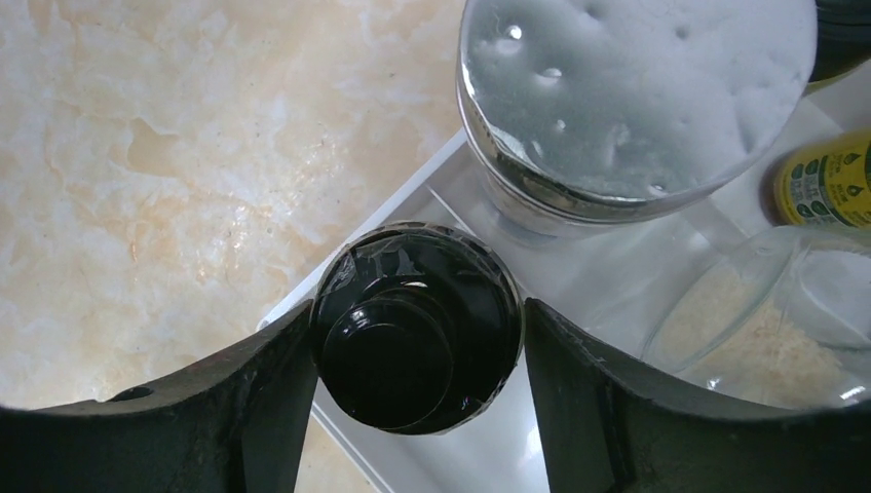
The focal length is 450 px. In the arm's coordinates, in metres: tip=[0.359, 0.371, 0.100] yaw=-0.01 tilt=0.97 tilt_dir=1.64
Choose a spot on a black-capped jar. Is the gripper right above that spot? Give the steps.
Black-capped jar: at (411, 339)
Where the gripper would land: (423, 310)
Offset right in the image ~ 0.005 m (measured in the arm's xy plane; from this camera angle, the point appears left of the landing spot)
Offset up in the image ~ -0.004 m
Image right, in the arm's axes = (cos(yaw), sin(yaw)) = (cos(-0.01), sin(-0.01)) = (1.000, -0.010)
Image up, in the arm's axes = (-sin(yaw), cos(yaw)) = (0.010, 1.000)
Move = offset right * image right + offset up * image up = 0.005 * (1.000, -0.010) + (-0.004) * (0.010, 1.000) = (0.005, -0.004) m
Target = tip + move = (0.359, 0.371) + (0.005, -0.004) = (0.364, 0.367) m
Distance to move = sqrt(0.005**2 + (-0.004)**2) = 0.006 m
Lined up (within 0.02 m)? 0.006 < 0.02, so yes
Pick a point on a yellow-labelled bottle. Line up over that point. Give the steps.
Yellow-labelled bottle: at (833, 186)
Where the gripper would land: (423, 310)
Offset right in the image ~ 0.152 m
Offset up in the image ~ 0.046 m
Image right, in the arm's axes = (cos(yaw), sin(yaw)) = (cos(-0.01), sin(-0.01)) = (1.000, -0.010)
Image up, in the arm's axes = (-sin(yaw), cos(yaw)) = (0.010, 1.000)
Move = offset right * image right + offset up * image up = 0.152 * (1.000, -0.010) + 0.046 * (0.010, 1.000) = (0.152, 0.044) m
Target = tip + move = (0.359, 0.371) + (0.152, 0.044) = (0.511, 0.415) m
Distance to move = sqrt(0.152**2 + 0.044**2) = 0.158 m
Lined up before the move (within 0.02 m)? 0.158 >= 0.02, so no
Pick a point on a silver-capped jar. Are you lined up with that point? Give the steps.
Silver-capped jar: at (637, 93)
Where the gripper would land: (423, 310)
Offset right in the image ~ 0.045 m
Offset up in the image ~ 0.037 m
Image right, in the arm's axes = (cos(yaw), sin(yaw)) = (cos(-0.01), sin(-0.01)) = (1.000, -0.010)
Image up, in the arm's axes = (-sin(yaw), cos(yaw)) = (0.010, 1.000)
Move = offset right * image right + offset up * image up = 0.045 * (1.000, -0.010) + 0.037 * (0.010, 1.000) = (0.045, 0.037) m
Target = tip + move = (0.359, 0.371) + (0.045, 0.037) = (0.404, 0.408) m
Distance to move = sqrt(0.045**2 + 0.037**2) = 0.058 m
Lined up (within 0.02 m)? 0.058 >= 0.02, so no
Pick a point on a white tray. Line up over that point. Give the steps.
White tray: at (597, 278)
Where the gripper would land: (423, 310)
Offset right in the image ~ 0.076 m
Offset up in the image ~ 0.013 m
Image right, in the arm's axes = (cos(yaw), sin(yaw)) = (cos(-0.01), sin(-0.01)) = (1.000, -0.010)
Image up, in the arm's axes = (-sin(yaw), cos(yaw)) = (0.010, 1.000)
Move = offset right * image right + offset up * image up = 0.076 * (1.000, -0.010) + 0.013 * (0.010, 1.000) = (0.076, 0.012) m
Target = tip + move = (0.359, 0.371) + (0.076, 0.012) = (0.435, 0.383) m
Distance to move = sqrt(0.076**2 + 0.012**2) = 0.077 m
Lined up before the move (within 0.02 m)? 0.077 >= 0.02, so no
